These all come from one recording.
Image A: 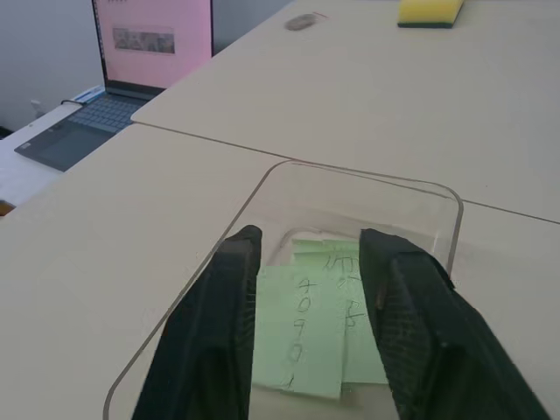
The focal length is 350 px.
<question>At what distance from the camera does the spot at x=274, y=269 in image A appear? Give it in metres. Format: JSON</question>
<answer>{"estimate_m": 0.216}</answer>
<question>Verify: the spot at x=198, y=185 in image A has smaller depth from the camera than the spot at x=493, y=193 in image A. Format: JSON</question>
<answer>{"estimate": false}</answer>
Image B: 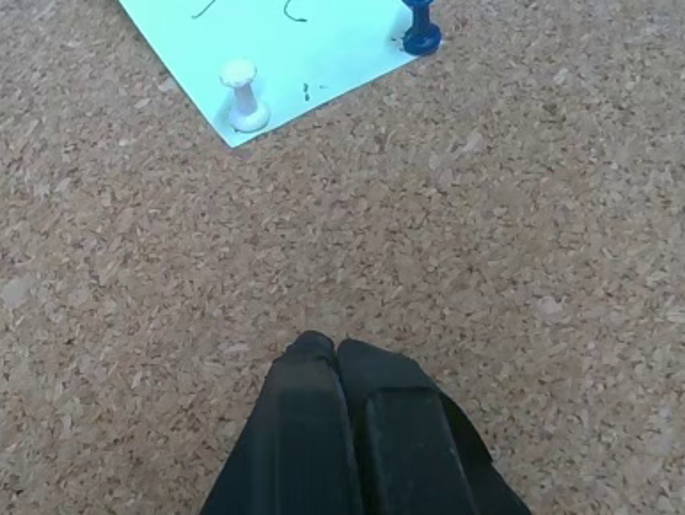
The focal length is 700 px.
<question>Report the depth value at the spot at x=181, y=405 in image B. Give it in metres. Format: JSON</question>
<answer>{"estimate_m": 0.102}</answer>
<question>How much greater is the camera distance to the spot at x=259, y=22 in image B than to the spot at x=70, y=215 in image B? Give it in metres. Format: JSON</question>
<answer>{"estimate_m": 0.030}</answer>
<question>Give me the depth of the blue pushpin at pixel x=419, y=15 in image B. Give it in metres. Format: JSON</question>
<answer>{"estimate_m": 0.141}</answer>
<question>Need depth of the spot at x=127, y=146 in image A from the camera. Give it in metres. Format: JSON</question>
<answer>{"estimate_m": 0.365}</answer>
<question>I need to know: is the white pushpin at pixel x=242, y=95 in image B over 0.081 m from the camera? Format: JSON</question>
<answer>{"estimate": true}</answer>
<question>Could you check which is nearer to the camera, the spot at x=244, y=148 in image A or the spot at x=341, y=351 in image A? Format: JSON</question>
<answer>{"estimate": "spot at x=341, y=351 in image A"}</answer>
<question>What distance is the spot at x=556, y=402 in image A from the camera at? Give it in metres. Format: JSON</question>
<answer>{"estimate_m": 0.145}</answer>
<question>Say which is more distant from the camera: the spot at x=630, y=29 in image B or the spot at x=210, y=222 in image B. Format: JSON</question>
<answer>{"estimate": "spot at x=630, y=29 in image B"}</answer>
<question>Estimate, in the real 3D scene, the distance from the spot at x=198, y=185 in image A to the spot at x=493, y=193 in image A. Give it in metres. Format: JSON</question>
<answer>{"estimate_m": 0.228}</answer>
